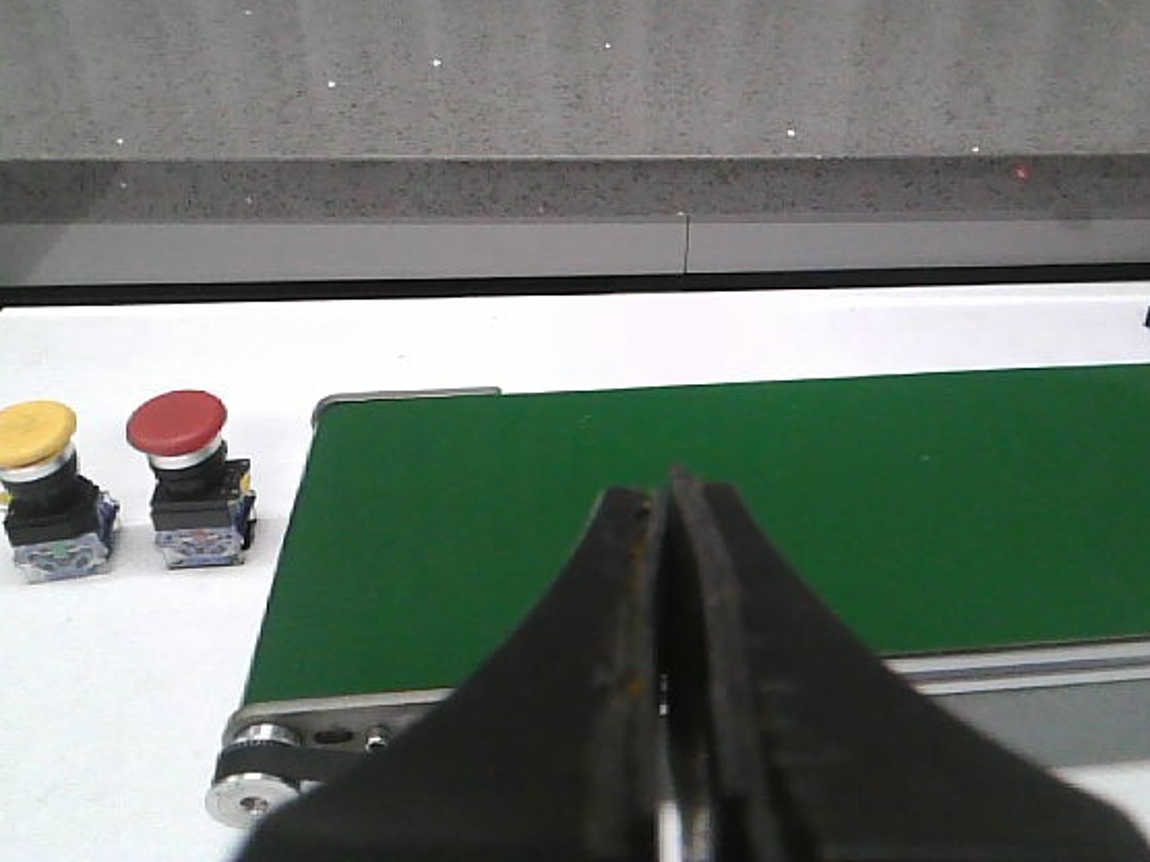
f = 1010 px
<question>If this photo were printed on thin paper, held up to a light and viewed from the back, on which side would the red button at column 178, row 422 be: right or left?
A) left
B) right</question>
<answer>B</answer>
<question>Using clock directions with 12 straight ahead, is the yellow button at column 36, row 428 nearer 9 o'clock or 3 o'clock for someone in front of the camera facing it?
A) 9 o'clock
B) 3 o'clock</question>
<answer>B</answer>
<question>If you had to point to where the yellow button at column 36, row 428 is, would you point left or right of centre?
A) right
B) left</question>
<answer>B</answer>
